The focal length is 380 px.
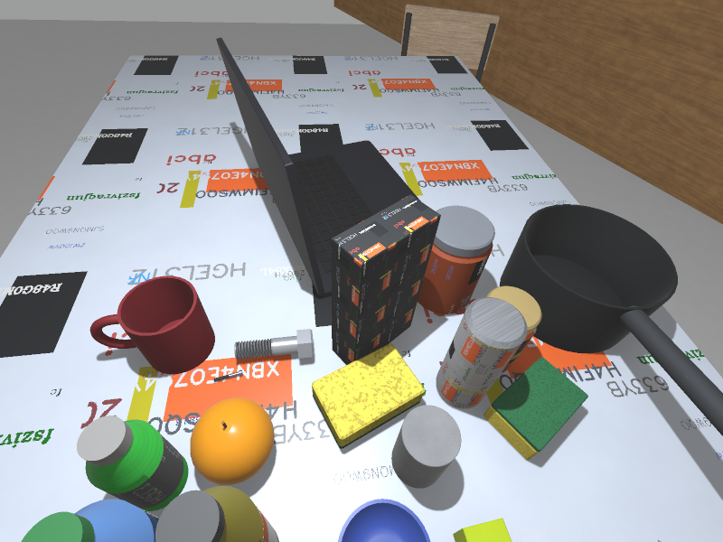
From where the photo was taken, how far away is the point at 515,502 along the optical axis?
0.352 m

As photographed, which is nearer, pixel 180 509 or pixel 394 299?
pixel 180 509

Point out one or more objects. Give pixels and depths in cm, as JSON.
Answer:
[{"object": "can", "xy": [480, 350], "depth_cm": 32.0}, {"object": "mug", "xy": [158, 314], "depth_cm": 43.4}, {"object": "bottle", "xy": [132, 462], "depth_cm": 27.3}, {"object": "sponge", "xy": [366, 394], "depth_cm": 38.1}]

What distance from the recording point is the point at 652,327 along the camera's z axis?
370mm

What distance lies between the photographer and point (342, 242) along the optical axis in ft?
1.008

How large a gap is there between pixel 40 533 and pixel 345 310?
0.797 ft

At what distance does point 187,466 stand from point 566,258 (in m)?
0.547

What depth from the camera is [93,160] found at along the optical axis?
667mm

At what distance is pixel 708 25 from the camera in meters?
1.907

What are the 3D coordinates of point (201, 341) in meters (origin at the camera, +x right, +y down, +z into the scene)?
(-0.172, 0.076, 0.410)

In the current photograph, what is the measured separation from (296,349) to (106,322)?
7.48 inches

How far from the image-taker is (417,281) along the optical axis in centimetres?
39.7

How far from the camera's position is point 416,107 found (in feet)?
2.844

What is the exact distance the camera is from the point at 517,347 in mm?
314

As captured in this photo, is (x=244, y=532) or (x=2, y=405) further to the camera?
(x=2, y=405)

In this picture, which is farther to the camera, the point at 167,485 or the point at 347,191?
the point at 347,191

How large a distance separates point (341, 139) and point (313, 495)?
2.042 ft

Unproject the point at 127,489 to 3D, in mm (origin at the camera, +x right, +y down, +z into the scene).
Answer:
(-171, 160, 278)
